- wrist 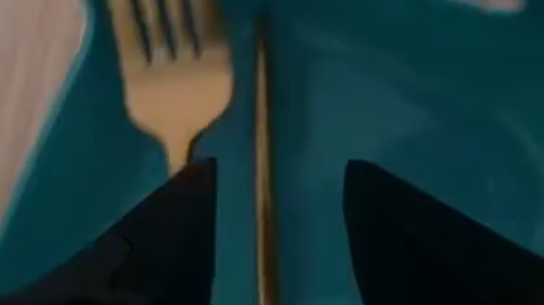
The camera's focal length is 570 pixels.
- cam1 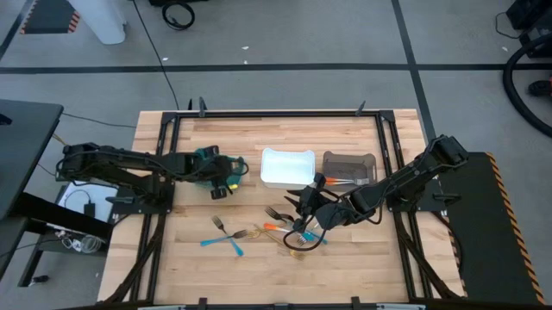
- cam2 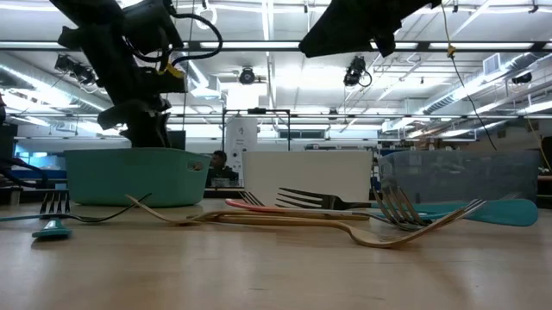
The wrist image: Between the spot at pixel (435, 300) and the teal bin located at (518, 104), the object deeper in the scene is the teal bin located at (518, 104).
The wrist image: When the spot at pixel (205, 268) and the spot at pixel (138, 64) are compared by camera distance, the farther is the spot at pixel (138, 64).
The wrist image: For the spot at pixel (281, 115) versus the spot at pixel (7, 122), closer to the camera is the spot at pixel (281, 115).
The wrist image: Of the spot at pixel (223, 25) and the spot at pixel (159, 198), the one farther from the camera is the spot at pixel (223, 25).
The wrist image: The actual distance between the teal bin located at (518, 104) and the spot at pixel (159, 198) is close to 4.6 inches.
